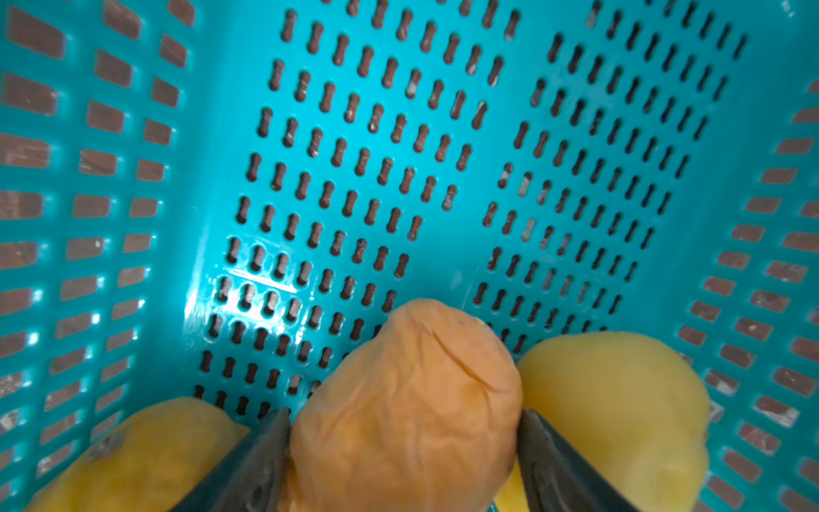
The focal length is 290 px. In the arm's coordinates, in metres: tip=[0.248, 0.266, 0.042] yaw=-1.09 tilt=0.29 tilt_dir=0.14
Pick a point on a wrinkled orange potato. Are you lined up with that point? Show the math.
Wrinkled orange potato: at (408, 380)
Where the gripper would land: (402, 422)
Gap right in the image ≈ 0.000 m
Gap up in the image ≈ 0.022 m
Image right, in the arm's axes = (cos(yaw), sin(yaw)) = (cos(-1.09), sin(-1.09)) = (0.462, -0.887)
Image up, in the arm's axes = (-sin(yaw), cos(yaw)) = (0.887, 0.462)
Move = gap right × image right + gap up × image up = 0.000 × (0.462, -0.887) + 0.022 × (0.887, 0.462) = (0.020, 0.010) m
New position = tip + move = (0.248, 0.266) + (0.020, 0.010) = (0.268, 0.276) m
Length of the move = √(0.020² + 0.010²) = 0.022 m
Lined up (within 0.02 m)? 0.022 ≥ 0.02, so no
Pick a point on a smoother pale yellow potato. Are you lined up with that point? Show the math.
Smoother pale yellow potato: at (620, 398)
Where the gripper would land: (402, 422)
Gap right in the image ≈ 0.066 m
Gap up in the image ≈ 0.013 m
Image right, in the arm's axes = (cos(yaw), sin(yaw)) = (cos(-1.09), sin(-1.09)) = (0.462, -0.887)
Image up, in the arm's axes = (-sin(yaw), cos(yaw)) = (0.887, 0.462)
Move = gap right × image right + gap up × image up = 0.066 × (0.462, -0.887) + 0.013 × (0.887, 0.462) = (0.042, -0.053) m
New position = tip + move = (0.248, 0.266) + (0.042, -0.053) = (0.290, 0.213) m
Length of the move = √(0.042² + (-0.053)²) = 0.068 m
Lined up (within 0.02 m)? 0.068 ≥ 0.02, so no
